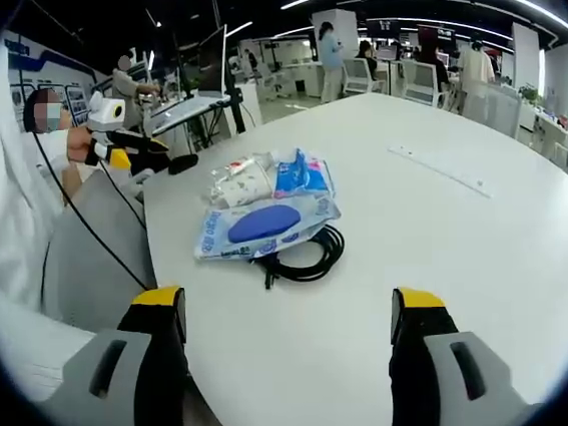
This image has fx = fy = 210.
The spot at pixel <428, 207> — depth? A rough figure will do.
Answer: Roughly 0.31 metres from the viewpoint.
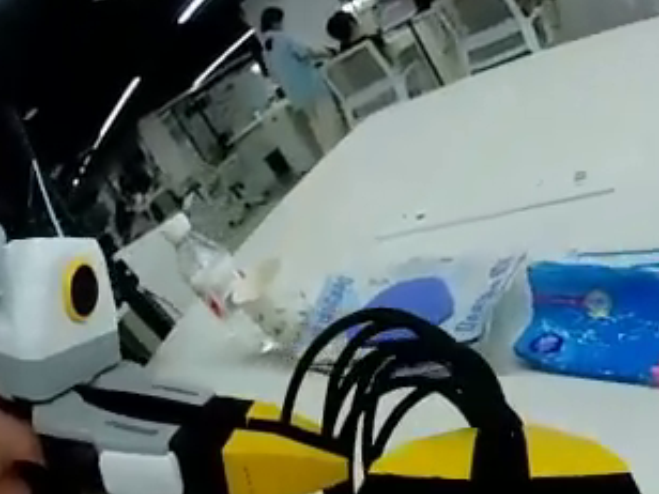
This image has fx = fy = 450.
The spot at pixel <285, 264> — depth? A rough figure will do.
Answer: Roughly 0.69 metres from the viewpoint.
